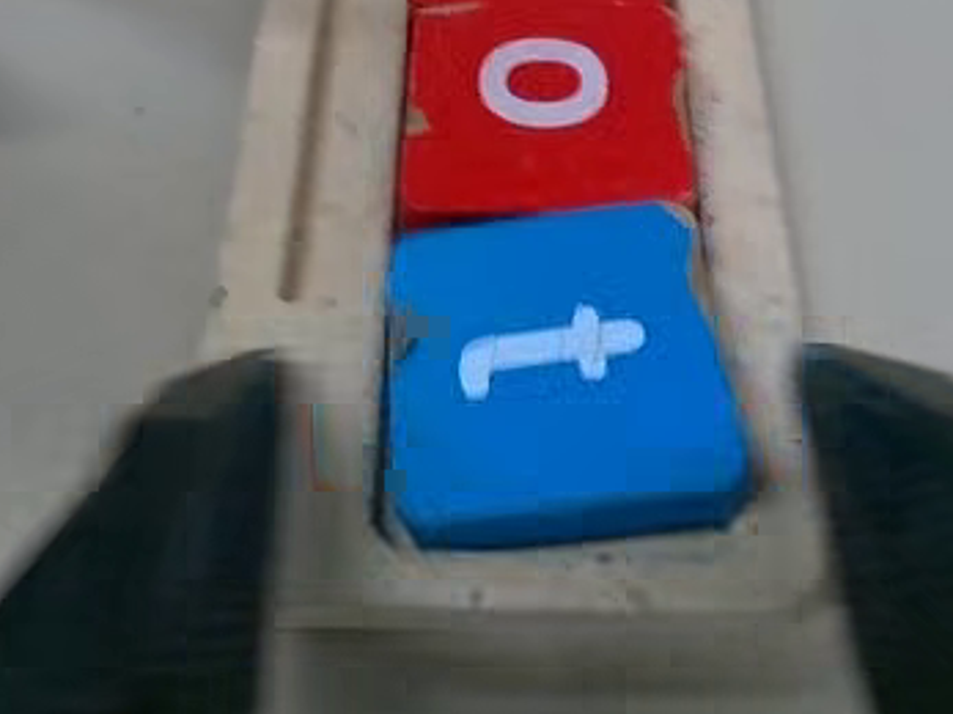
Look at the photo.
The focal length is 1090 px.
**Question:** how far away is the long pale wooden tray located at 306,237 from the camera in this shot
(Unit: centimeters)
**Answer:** 11.4 centimeters.

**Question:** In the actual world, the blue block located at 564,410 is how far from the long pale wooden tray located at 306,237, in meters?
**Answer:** 0.035 meters.

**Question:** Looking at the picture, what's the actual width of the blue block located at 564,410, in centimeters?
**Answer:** 3.0 centimeters.

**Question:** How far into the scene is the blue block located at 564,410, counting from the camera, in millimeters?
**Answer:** 95 millimeters.

